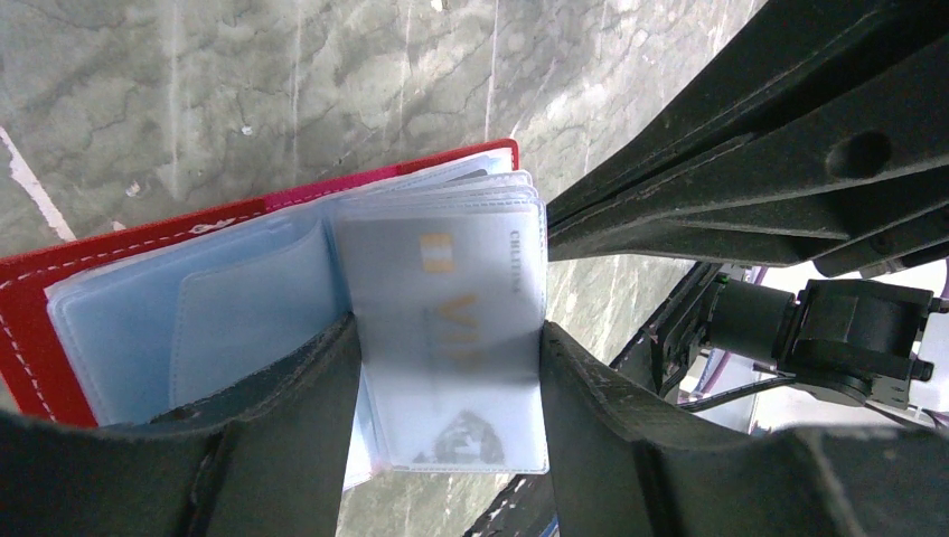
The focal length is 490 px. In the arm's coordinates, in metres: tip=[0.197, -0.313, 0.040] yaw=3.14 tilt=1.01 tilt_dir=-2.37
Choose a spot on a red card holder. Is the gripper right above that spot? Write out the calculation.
Red card holder: pixel (34, 364)
Spot straight below the gripper: (393, 307)
Gap right in the image ≈ -0.093 m
Gap up in the image ≈ 0.012 m, after correcting for the viewing angle (in raw pixels, the point is below the landing spot)
Image right, in the arm's axes = (cos(yaw), sin(yaw)) = (cos(3.14), sin(3.14)) = (-1.000, 0.002)
Image up, in the arm's axes = (-sin(yaw), cos(yaw)) = (-0.002, -1.000)
Move = gap right × image right + gap up × image up = -0.093 × (-1.000, 0.002) + 0.012 × (-0.002, -1.000) = (0.093, -0.012) m
New position = tip + move = (0.197, -0.313) + (0.093, -0.012) = (0.290, -0.325) m
Length of the move = √(0.093² + (-0.012)²) = 0.094 m
Lined up (within 0.02 m)? 0.094 ≥ 0.02, so no
